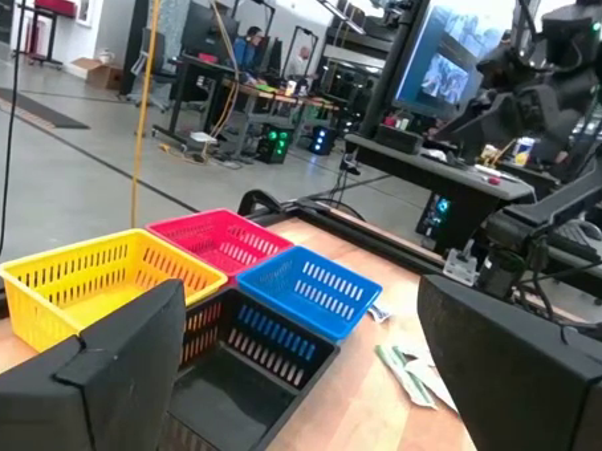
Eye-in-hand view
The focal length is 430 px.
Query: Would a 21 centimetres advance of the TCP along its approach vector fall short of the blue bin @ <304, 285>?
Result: yes
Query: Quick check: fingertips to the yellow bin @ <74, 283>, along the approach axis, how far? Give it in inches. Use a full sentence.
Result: To be level with the yellow bin @ <74, 283>, the gripper must still advance 8.8 inches.
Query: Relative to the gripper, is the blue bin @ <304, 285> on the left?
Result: no
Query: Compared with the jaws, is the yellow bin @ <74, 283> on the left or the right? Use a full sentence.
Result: To grasp the yellow bin @ <74, 283>, the jaws have to slide left.
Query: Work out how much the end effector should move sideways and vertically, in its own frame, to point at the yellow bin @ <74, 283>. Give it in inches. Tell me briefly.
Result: Shift 6.6 inches to the left and 4.8 inches down.
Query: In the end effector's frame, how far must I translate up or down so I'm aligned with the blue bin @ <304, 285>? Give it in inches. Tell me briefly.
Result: The gripper should go 7.8 inches down.
